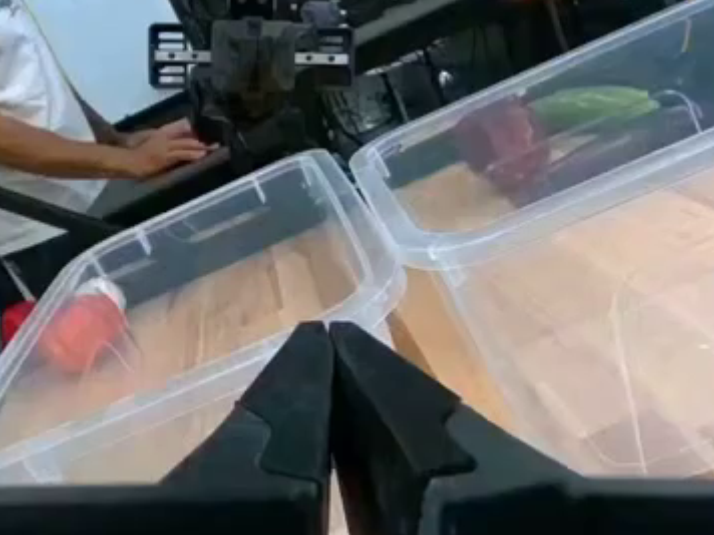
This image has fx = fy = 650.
does the spot at (546, 95) sit further than 0.9 m away from the lens
A) Yes B) No
Answer:
B)
Tell me if the spot at (534, 355) is farther away than the spot at (598, 47).
A) No B) Yes
Answer:
A)
How far off is the spot at (702, 423) from whoever took this picture?
A) 0.385 m B) 0.273 m
Answer:
B)
